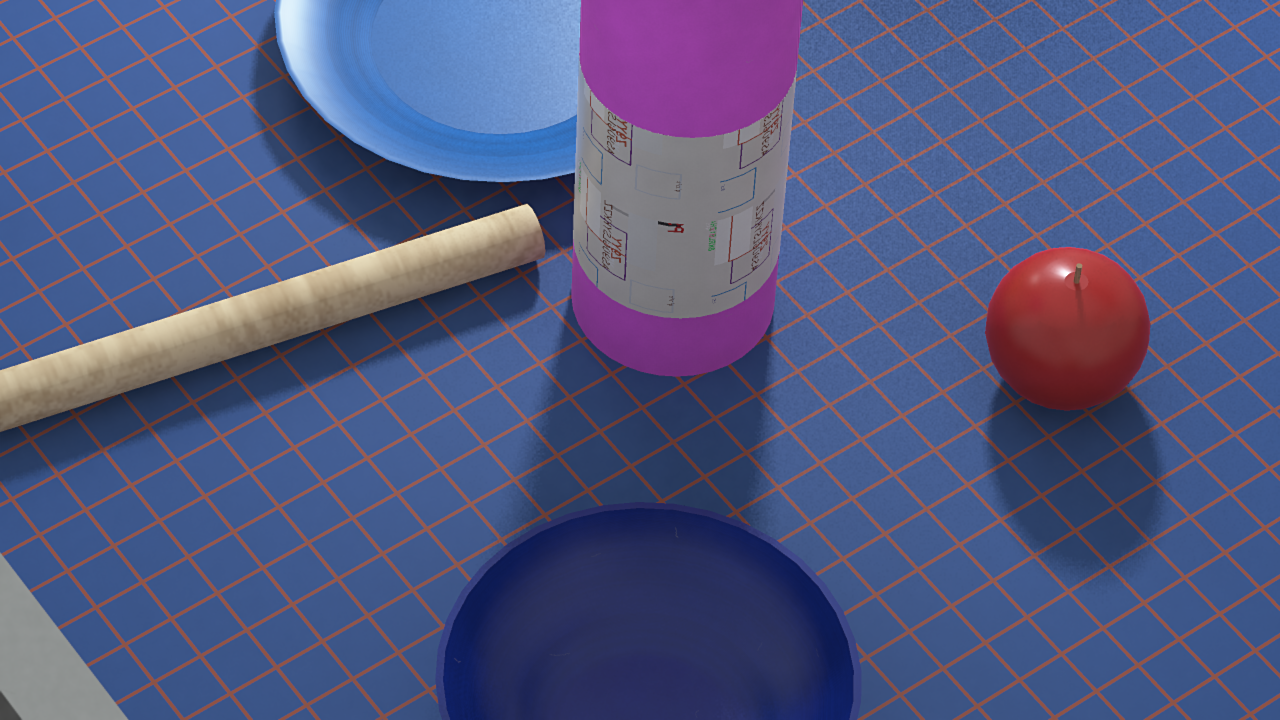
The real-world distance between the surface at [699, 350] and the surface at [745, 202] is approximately 0.1 meters.
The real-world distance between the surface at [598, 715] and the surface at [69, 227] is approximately 0.3 meters.
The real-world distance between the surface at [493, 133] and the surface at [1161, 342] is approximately 0.3 meters.
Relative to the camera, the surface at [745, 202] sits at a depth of 1.7 meters.
